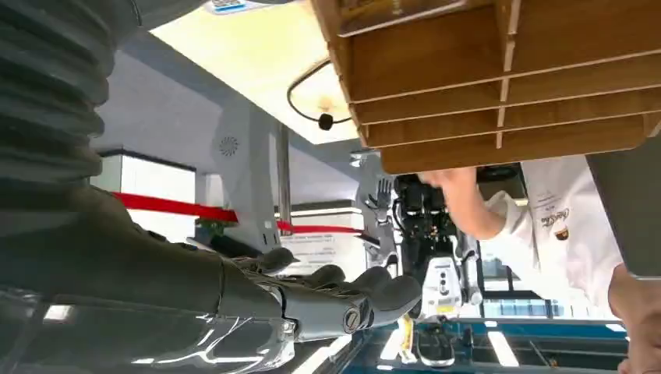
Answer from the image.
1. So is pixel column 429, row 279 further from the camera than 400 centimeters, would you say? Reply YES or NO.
NO
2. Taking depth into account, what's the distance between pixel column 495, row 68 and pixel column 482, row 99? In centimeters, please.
2.5
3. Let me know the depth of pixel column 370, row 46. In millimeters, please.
238
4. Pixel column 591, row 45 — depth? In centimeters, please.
19.3
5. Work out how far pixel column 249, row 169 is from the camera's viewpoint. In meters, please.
1.430
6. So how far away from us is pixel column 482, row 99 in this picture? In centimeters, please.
22.9
